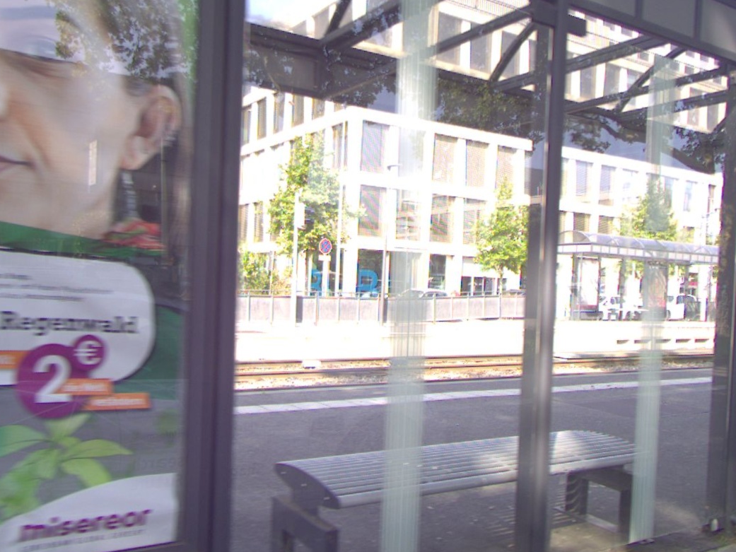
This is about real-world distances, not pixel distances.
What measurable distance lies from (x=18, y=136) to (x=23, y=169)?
81mm

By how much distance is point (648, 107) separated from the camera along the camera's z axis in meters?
3.25

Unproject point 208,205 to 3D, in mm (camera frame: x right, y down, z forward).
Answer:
(-455, -193, 1954)

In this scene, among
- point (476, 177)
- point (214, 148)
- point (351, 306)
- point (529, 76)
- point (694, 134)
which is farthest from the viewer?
point (476, 177)

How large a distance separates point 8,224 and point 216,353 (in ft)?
2.17

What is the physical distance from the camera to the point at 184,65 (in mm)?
1956

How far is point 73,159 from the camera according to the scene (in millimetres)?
1837

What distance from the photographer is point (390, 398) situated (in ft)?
21.7

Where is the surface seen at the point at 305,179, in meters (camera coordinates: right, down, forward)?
(-2.95, -4.28, 32.23)

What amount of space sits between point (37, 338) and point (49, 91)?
2.06 ft

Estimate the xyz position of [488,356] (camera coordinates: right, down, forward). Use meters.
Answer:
(2.40, 1.58, 14.29)

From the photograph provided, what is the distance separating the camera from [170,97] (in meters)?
1.89

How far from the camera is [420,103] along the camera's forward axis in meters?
2.49

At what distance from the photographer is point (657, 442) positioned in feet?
17.5

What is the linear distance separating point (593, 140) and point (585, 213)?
2000 inches

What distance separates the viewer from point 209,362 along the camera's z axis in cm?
198

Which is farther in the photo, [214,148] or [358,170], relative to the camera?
[358,170]

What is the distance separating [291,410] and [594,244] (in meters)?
19.8

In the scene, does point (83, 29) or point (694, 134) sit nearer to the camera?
point (83, 29)

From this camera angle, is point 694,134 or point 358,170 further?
point 358,170

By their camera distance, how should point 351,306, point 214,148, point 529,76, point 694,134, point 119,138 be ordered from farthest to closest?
1. point 351,306
2. point 694,134
3. point 529,76
4. point 214,148
5. point 119,138

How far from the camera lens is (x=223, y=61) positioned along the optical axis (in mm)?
2002

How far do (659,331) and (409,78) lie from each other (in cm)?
2133
